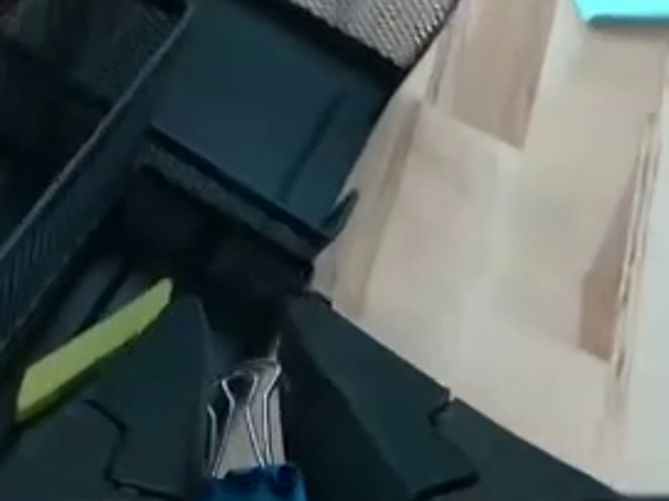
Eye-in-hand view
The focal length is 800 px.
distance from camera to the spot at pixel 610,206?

approx. 30.4 cm

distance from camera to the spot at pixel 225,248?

approx. 22.5 cm

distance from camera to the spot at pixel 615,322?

approx. 28.4 cm

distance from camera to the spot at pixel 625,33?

approx. 34.5 cm

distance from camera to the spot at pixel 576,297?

approx. 28.2 cm

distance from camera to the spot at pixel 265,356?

approx. 23.1 cm

